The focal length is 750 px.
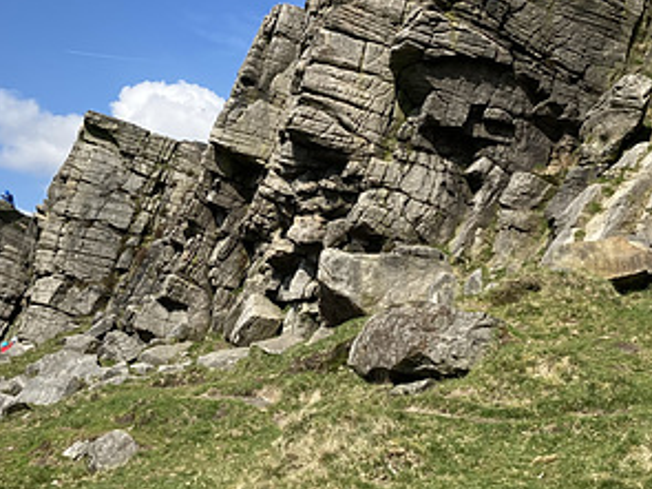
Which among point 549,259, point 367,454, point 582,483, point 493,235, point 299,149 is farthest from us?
point 299,149

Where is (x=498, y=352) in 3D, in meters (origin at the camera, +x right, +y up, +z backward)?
(6.78, -4.25, -30.00)

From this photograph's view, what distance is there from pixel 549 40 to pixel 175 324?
39104 millimetres

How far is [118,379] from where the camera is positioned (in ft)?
161

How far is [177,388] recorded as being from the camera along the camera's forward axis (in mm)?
40904

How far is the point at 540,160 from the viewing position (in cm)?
5736

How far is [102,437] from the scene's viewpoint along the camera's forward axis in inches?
1251

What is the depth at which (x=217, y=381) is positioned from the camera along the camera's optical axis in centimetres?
4134

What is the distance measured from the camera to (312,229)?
58588 mm

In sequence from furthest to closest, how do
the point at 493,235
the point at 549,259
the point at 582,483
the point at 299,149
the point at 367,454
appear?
the point at 299,149 → the point at 493,235 → the point at 549,259 → the point at 367,454 → the point at 582,483

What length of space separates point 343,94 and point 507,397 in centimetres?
3748

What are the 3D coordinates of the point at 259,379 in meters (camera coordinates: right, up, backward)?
(-3.44, -6.86, -38.43)

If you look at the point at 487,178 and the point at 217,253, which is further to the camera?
the point at 217,253

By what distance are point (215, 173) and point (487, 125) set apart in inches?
1125

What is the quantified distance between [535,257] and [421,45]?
760 inches

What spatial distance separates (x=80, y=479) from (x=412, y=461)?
46.3ft

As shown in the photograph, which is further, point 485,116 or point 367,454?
point 485,116

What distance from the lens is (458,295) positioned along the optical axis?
44.2 m

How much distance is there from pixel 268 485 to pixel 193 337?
4339 centimetres

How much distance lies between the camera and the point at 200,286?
6953 cm

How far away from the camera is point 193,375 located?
4516cm

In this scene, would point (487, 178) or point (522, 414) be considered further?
point (487, 178)

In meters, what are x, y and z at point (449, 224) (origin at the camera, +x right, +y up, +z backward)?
(9.16, 1.54, -56.03)
